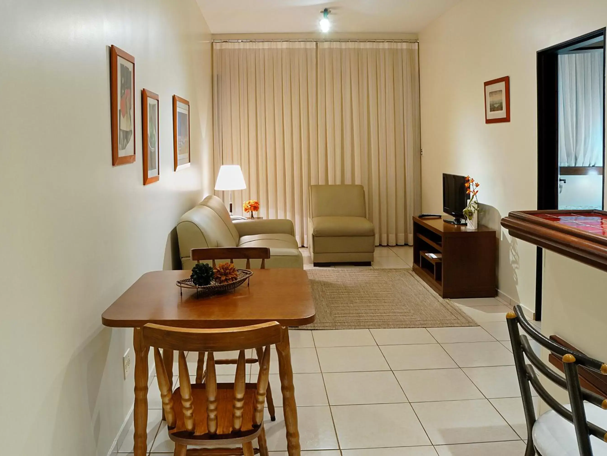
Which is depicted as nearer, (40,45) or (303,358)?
(40,45)

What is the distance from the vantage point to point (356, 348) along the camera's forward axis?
402 cm

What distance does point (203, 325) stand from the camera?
2.13m

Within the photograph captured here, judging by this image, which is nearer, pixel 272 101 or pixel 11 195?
pixel 11 195

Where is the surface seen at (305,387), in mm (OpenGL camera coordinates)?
(13, -927, -3360)

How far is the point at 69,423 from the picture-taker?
2.07 metres

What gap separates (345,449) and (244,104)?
578 centimetres

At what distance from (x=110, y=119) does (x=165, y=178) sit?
1435 millimetres

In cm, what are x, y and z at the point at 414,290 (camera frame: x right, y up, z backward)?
(106, -60, -554)

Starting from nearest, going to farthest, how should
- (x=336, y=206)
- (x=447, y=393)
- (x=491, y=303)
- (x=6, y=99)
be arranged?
(x=6, y=99) < (x=447, y=393) < (x=491, y=303) < (x=336, y=206)

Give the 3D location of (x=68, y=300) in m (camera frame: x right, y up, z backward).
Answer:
(-0.85, -0.26, -2.08)

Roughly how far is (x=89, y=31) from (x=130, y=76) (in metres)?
0.64

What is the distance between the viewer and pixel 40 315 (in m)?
1.83

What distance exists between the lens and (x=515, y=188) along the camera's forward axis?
15.9 feet

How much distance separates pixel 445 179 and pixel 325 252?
1559 mm

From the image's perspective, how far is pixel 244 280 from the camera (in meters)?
2.64

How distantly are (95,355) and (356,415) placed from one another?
1363mm

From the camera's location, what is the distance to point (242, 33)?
7552 mm

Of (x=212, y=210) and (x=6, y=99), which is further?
(x=212, y=210)

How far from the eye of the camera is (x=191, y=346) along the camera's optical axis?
5.90 ft

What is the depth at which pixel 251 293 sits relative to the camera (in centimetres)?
254

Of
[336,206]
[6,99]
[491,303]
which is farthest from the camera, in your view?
[336,206]

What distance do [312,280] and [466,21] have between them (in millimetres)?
3051
